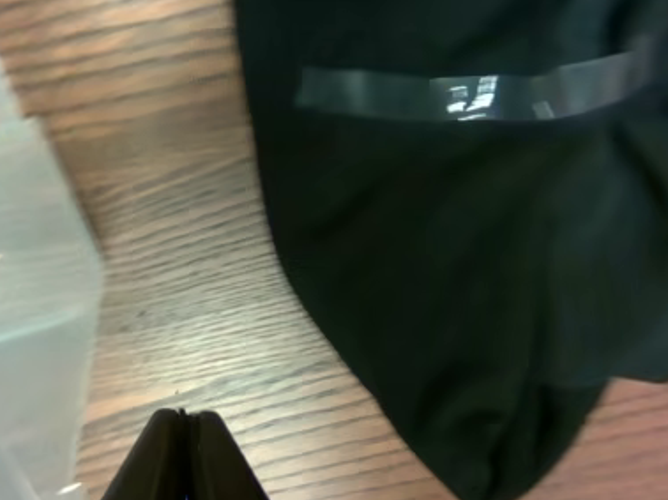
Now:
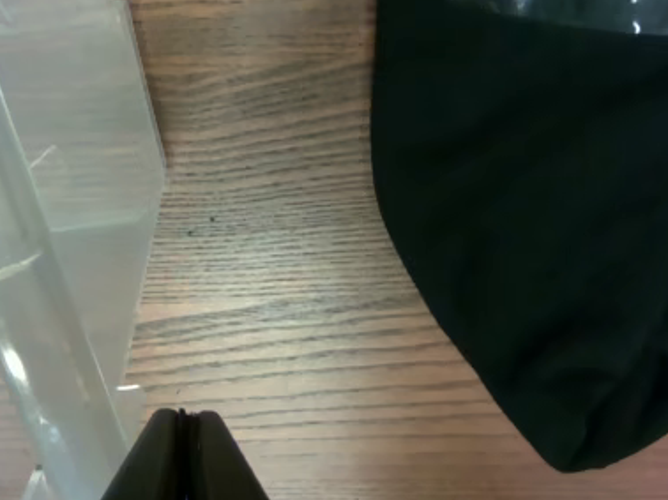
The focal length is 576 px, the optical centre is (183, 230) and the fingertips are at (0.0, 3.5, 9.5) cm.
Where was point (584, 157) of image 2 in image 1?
[436, 226]
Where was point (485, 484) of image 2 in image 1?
out of view
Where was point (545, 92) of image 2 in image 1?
[394, 175]
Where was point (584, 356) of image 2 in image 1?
[471, 401]
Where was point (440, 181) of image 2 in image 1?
[329, 256]
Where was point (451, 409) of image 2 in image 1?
[398, 457]
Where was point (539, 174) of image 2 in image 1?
[405, 243]
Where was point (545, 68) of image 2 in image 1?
[389, 155]
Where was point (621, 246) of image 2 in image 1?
[482, 298]
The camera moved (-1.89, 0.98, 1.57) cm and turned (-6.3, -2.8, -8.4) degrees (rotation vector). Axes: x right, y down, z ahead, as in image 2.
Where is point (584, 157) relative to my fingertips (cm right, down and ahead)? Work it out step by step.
Match in image 1: (436, 226)
Lens distortion: small
Corrected for the turn = (436, 226) rotated by (6.3, 2.8, 8.4) degrees = (474, 202)
Shift in x = 474 − 584 = -110 px
Pixels from centre = 474 − 183 = 291 px
Depth = (focal length × move right − pixels from centre × move ahead) ÷ shift = (576 × (-1.89) − 291 × 1.57) ÷ (-110) = (-1088.64 − 456.87) ÷ (-110) = -1545.51 ÷ (-110) = 14.1 cm
Right of the camera = (x − centre x) × depth ÷ focal length = (584 − 183) × 14.1 ÷ 576 = 9.8 cm
Down from the camera = (y − centre y) × depth ÷ focal length = (157 − 230) × 14.1 ÷ 576 = -1.8 cm
Offset = (right, down, depth) − fingertips = (9.8, -1.8, 14.1) − (0.0, 3.5, 9.5) = (9.8, -5.3, 4.6) cm
Would closing now pinch that exact spot? no
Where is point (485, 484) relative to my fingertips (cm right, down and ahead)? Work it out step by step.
Match in image 1: out of view, so can't triangulate
Depth by eye ≈ 25.6 cm
Right of the camera ≈ 13.6 cm
Down from the camera ≈ 11.4 cm
Offset = (right, down, depth) − fingertips = (13.6, 11.4, 25.6) − (0.0, 3.5, 9.5) = (13.6, 7.9, 16.1) cm
Would closing now pinch that exact spot? no
